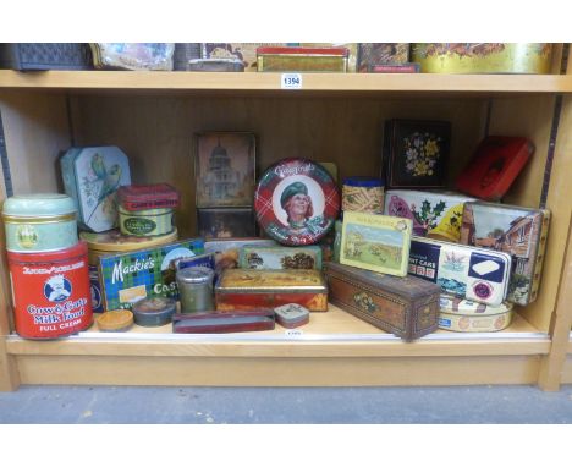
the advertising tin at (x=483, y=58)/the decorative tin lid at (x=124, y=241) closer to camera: the advertising tin
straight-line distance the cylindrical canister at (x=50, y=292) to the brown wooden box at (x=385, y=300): 584 millimeters
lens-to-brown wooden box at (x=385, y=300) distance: 1034 millimeters
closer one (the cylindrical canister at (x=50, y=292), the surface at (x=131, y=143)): the cylindrical canister at (x=50, y=292)
